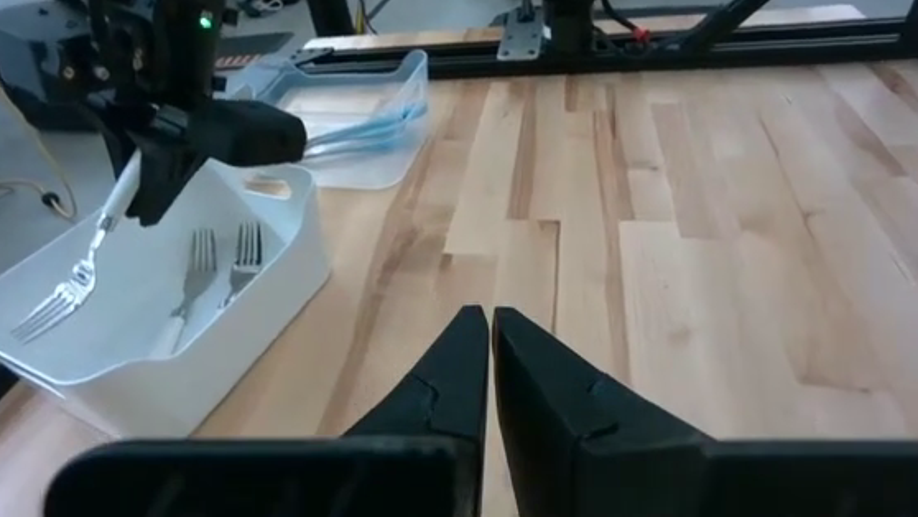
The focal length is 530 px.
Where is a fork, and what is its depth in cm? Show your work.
Location: (68, 297)
Opposite edges: (32, 340), (139, 185)
Apparent size = sqrt((139 - 32)^2 + (340 - 185)^2) = 188 px
Real size ≈ 12.5 cm
Distance from the camera = focal length * real size / apparent size = 530 * 12.5 / 188 = 35.2 cm
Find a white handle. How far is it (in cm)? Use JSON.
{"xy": [115, 204], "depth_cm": 33.1}
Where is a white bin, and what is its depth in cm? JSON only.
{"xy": [137, 395], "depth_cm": 27.2}
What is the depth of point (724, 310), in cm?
33.2
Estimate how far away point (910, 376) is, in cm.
28.2
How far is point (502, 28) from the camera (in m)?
0.75
